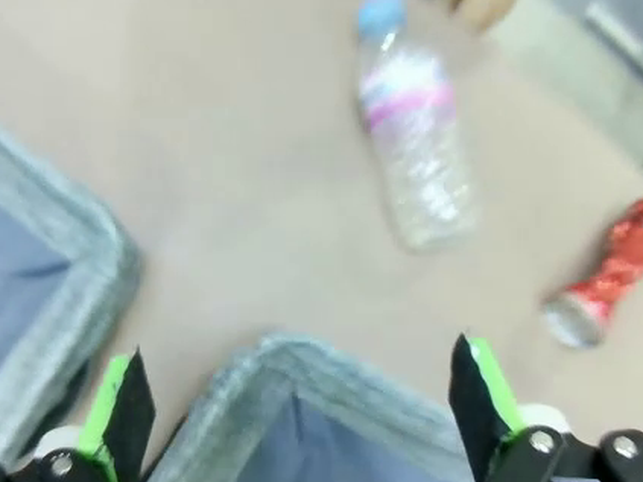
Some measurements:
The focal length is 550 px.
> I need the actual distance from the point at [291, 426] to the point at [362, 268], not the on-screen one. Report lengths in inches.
~4.4in
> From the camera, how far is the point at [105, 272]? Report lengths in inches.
~10.1in
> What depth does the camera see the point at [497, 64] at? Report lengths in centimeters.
~41.5cm
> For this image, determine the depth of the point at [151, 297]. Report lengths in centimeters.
~33.5cm
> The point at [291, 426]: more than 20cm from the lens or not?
yes
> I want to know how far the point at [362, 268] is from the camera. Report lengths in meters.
~0.366m
